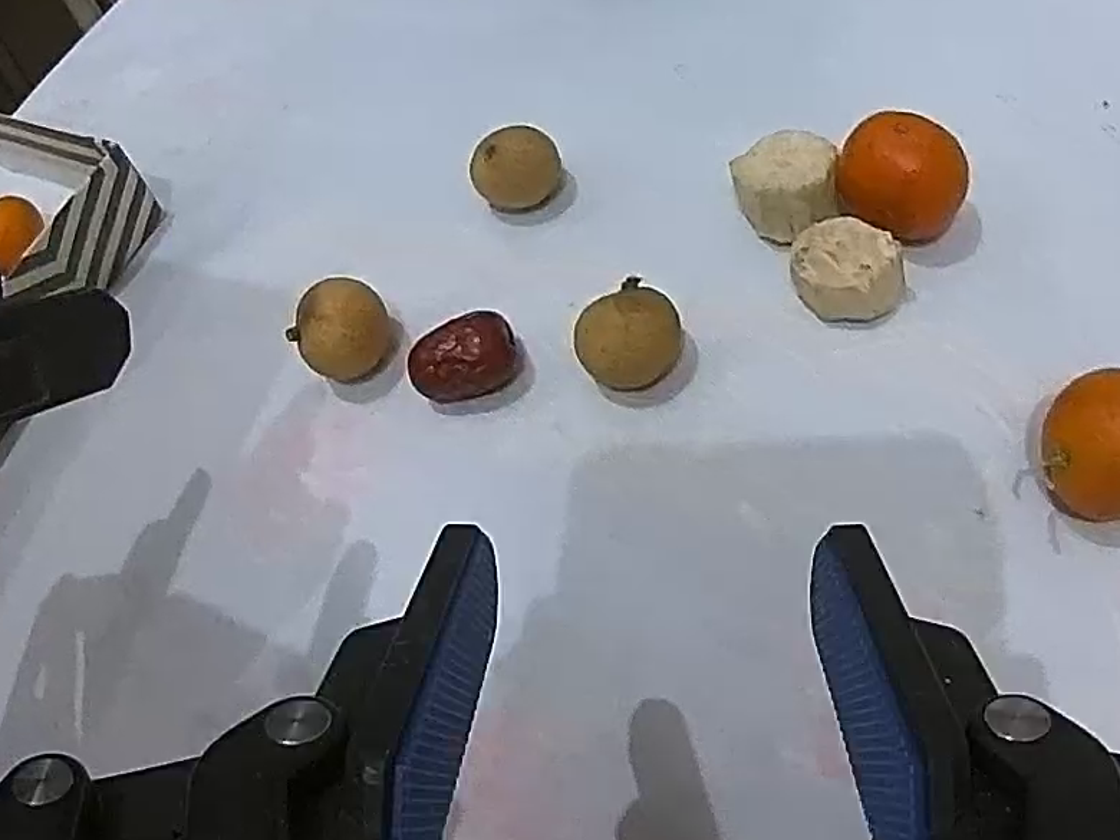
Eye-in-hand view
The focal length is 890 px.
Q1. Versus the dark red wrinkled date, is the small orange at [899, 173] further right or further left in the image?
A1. right

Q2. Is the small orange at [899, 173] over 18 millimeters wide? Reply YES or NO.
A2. YES

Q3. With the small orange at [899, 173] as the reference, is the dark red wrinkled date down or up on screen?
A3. down

